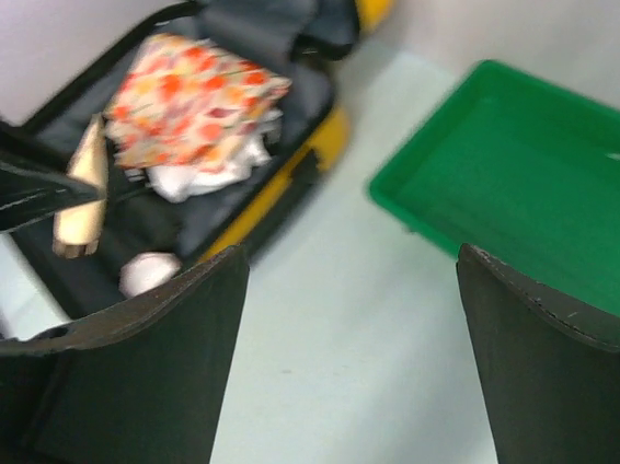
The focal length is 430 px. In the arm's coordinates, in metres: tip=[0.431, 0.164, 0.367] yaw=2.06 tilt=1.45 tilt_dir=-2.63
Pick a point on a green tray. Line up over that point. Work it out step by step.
Green tray: at (548, 201)
Where the gripper would land: (428, 397)
Error right in the image ≈ 0.160 m
Error up in the image ≈ 0.204 m
Image right, in the arm's axes = (cos(yaw), sin(yaw)) = (cos(2.06), sin(2.06)) = (-0.470, 0.883)
Image up, in the arm's axes = (-sin(yaw), cos(yaw)) = (-0.883, -0.470)
Move = error right × image right + error up × image up = 0.160 × (-0.470, 0.883) + 0.204 × (-0.883, -0.470) = (-0.255, 0.045) m
Goal = tip + move = (0.431, 0.164) + (-0.255, 0.045) = (0.176, 0.209) m
Distance to move = √((-0.255)² + 0.045²) = 0.259 m
Lined up to begin with (within 0.02 m)? 0.259 ≥ 0.02, so no
